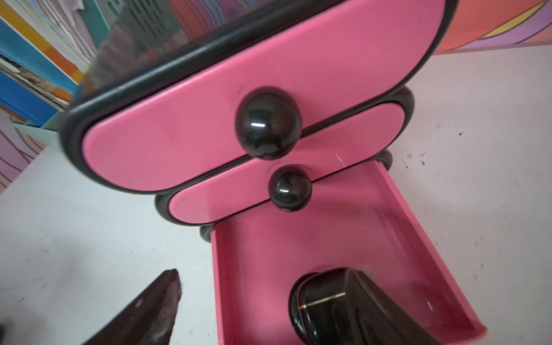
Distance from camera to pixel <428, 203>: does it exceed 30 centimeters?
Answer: no
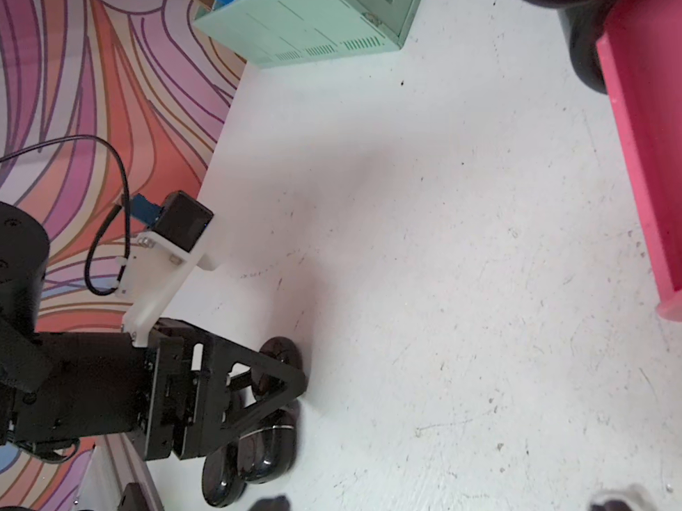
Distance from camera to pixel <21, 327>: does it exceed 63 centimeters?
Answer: no
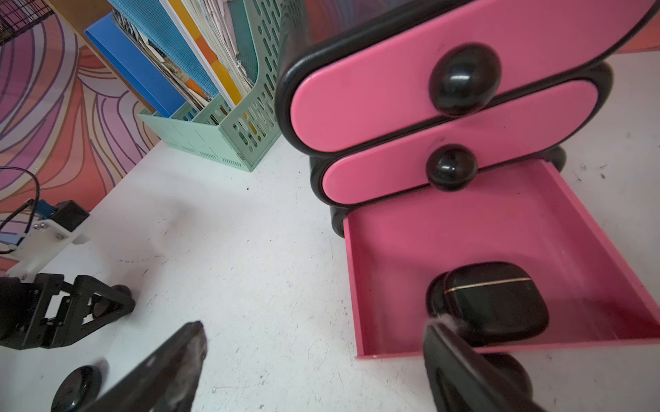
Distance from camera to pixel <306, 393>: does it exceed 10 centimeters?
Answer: yes
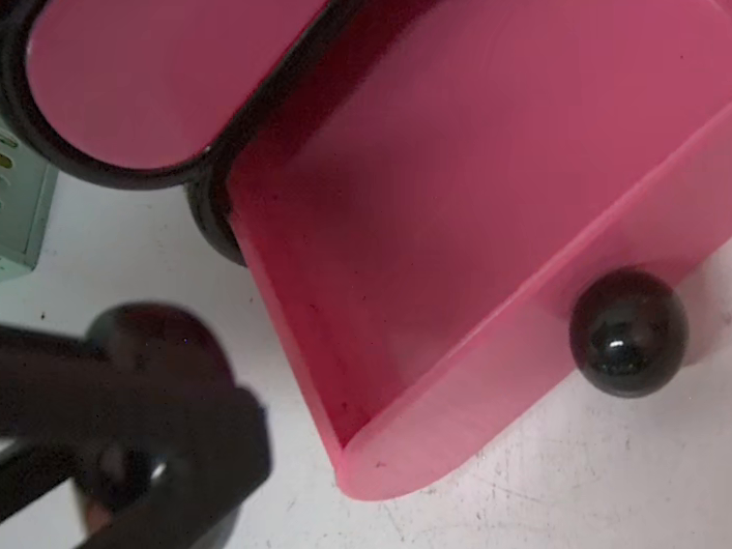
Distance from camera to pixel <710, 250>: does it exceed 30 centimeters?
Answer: no
